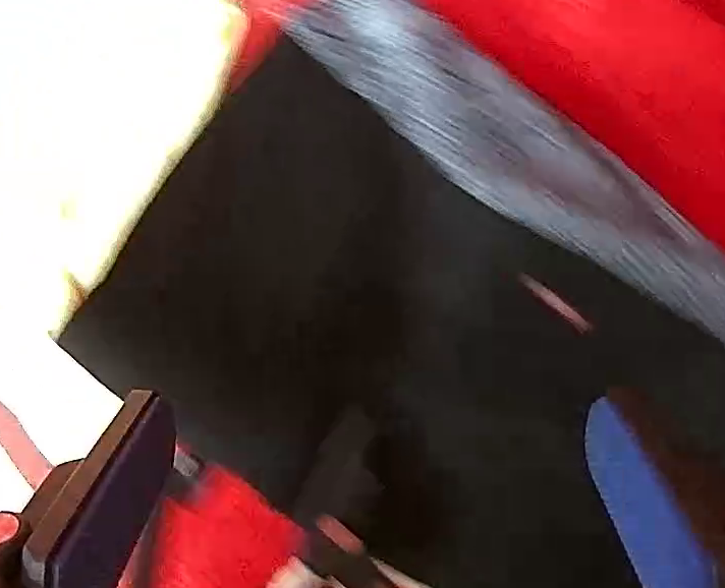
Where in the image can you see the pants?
(446, 274)

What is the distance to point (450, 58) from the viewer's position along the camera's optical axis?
0.201 meters

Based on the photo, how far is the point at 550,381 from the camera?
21.9 cm

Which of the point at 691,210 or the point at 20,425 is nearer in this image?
the point at 691,210

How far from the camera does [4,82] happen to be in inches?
13.88

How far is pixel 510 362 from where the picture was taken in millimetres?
223

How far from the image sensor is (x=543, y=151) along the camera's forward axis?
0.661ft

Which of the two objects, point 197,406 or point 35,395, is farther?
point 35,395

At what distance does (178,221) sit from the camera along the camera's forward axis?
0.710 feet

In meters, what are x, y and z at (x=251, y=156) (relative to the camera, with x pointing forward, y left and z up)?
(0.218, 0.040, 0.049)

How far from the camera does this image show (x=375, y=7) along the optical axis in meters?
0.199

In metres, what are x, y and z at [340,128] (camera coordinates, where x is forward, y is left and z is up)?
(0.217, 0.008, 0.058)

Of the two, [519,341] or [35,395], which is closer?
[519,341]

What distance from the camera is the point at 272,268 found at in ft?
0.715

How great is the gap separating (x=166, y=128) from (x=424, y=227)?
15.4 centimetres

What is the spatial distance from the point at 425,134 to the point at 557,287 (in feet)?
0.232

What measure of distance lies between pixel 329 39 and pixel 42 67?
23.5 centimetres

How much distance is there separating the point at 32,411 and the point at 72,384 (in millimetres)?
55
